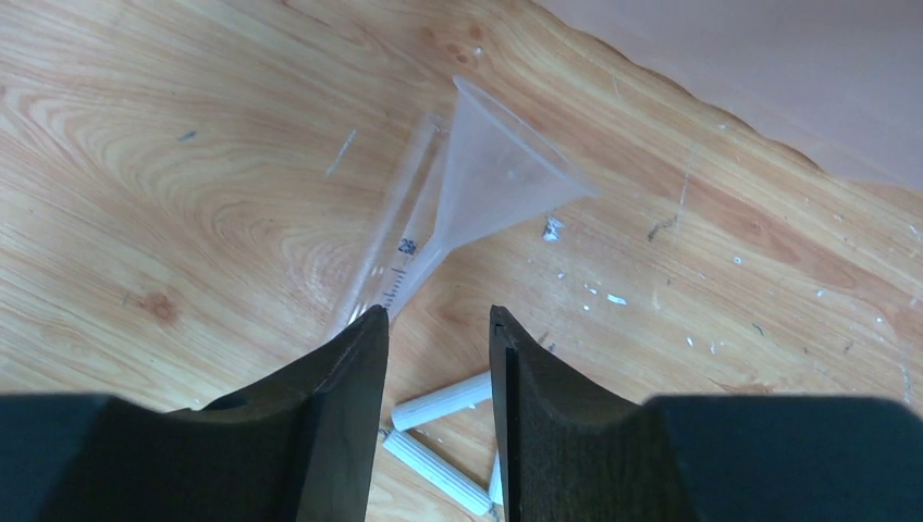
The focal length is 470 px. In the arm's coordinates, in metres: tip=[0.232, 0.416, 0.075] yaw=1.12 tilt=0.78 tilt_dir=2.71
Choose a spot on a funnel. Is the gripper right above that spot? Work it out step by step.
Funnel: at (497, 173)
Where the gripper would land: (445, 293)
Error right in the picture ≈ 0.021 m
Error up in the picture ≈ 0.050 m
Picture right, in the arm's axes = (cos(yaw), sin(yaw)) = (cos(1.12), sin(1.12)) = (0.436, 0.900)
Picture up, in the arm's axes = (-sin(yaw), cos(yaw)) = (-0.900, 0.436)
Move = error right × picture right + error up × picture up = 0.021 × (0.436, 0.900) + 0.050 × (-0.900, 0.436) = (-0.036, 0.041) m
Goal = tip + move = (0.232, 0.416) + (-0.036, 0.041) = (0.196, 0.457) m
Length of the move = √((-0.036)² + 0.041²) = 0.055 m
Lined up (within 0.02 m)? 0.055 ≥ 0.02, so no
